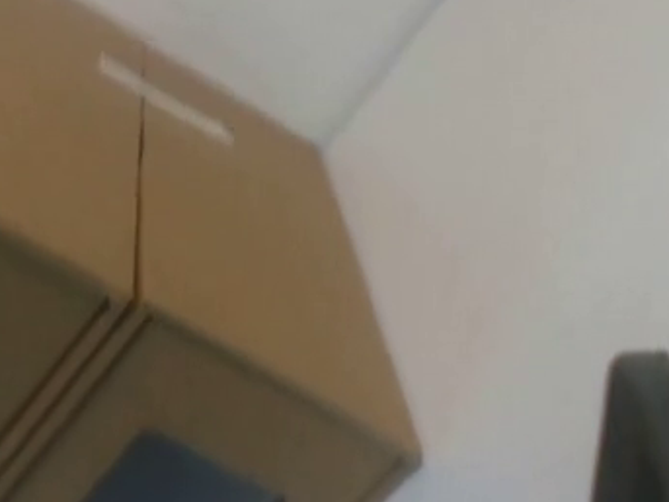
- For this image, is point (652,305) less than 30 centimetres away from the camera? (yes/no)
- no
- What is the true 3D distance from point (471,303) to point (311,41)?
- roughly 279 millimetres
